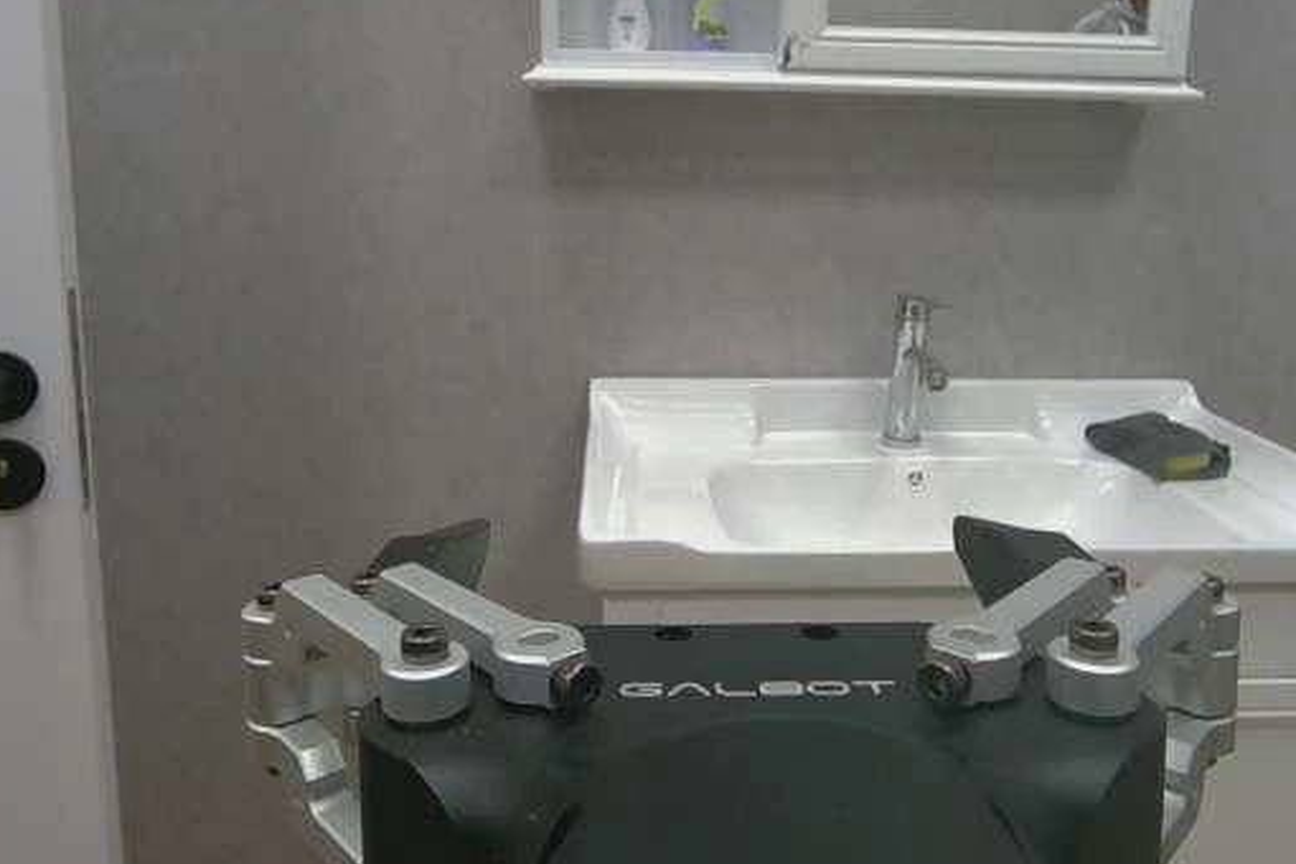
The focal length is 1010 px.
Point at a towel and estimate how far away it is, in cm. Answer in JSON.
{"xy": [1160, 443], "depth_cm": 110.6}
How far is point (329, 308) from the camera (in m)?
1.165
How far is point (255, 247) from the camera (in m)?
1.148
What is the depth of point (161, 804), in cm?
124.3
